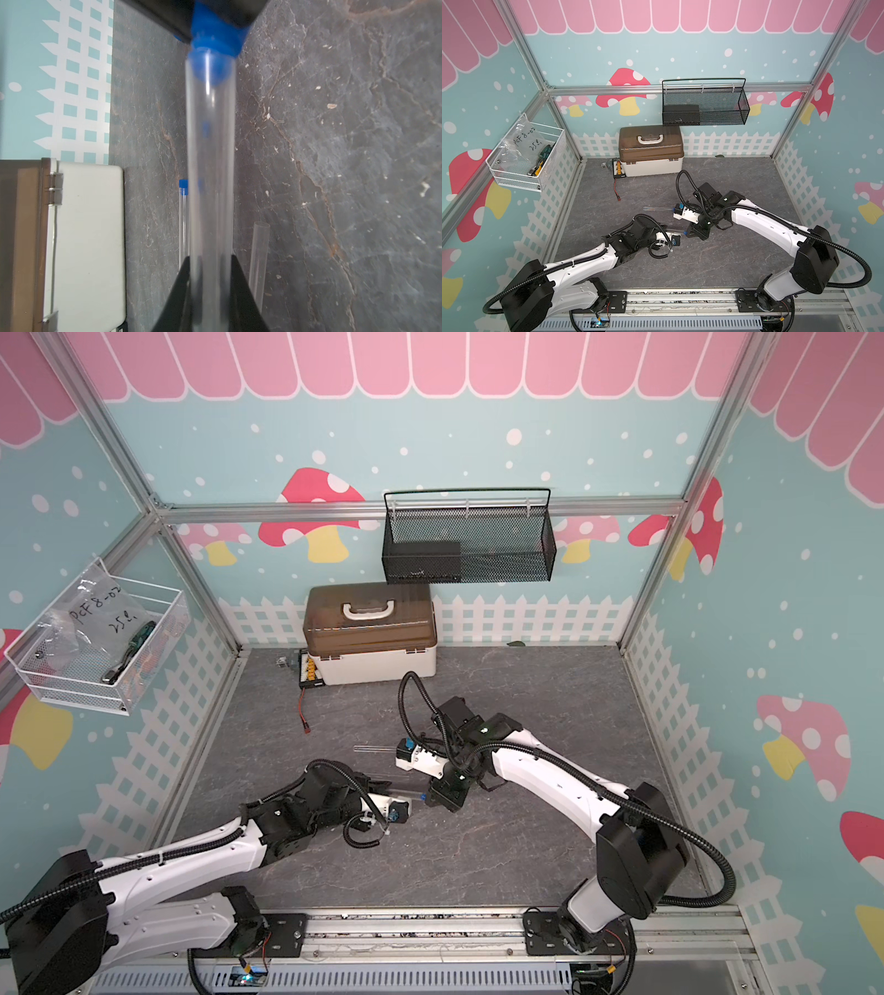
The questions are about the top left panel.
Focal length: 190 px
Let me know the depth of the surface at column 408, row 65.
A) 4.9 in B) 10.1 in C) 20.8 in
A
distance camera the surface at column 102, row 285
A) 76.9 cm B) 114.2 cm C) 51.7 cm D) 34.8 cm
D
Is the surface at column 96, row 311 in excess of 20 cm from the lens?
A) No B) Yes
B
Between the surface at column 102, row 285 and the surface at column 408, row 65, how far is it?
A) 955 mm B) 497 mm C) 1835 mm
B
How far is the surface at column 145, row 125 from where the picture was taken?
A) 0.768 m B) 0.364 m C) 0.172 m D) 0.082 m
B
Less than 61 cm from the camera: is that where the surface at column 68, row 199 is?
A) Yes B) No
A
